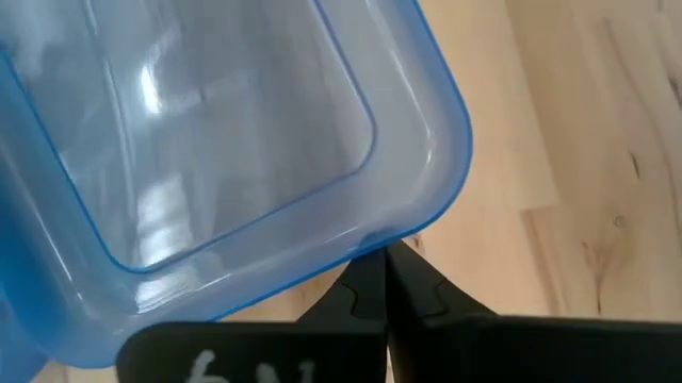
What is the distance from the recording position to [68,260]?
5.34 inches

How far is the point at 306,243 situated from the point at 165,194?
0.060 meters

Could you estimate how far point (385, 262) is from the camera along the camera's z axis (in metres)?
0.087

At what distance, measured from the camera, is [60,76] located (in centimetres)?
14.1

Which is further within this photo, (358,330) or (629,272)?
(629,272)

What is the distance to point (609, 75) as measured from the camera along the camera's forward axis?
17.8 centimetres

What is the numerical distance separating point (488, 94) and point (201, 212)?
14.4 centimetres

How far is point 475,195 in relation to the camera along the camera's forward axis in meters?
0.162

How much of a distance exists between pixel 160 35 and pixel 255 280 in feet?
0.373

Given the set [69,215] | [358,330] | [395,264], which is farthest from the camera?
[69,215]

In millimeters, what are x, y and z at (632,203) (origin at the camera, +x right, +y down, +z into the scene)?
(142, 5, 169)

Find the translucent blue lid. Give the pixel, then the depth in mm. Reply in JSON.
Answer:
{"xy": [230, 138], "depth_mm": 146}

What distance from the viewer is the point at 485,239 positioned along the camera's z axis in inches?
6.28

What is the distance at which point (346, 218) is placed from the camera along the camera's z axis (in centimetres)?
14.7

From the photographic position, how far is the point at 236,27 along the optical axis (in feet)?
0.511

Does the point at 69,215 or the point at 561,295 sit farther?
the point at 561,295

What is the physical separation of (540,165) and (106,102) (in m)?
0.197

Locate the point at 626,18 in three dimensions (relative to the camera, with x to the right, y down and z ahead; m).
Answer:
(0.151, -0.094, 0.184)
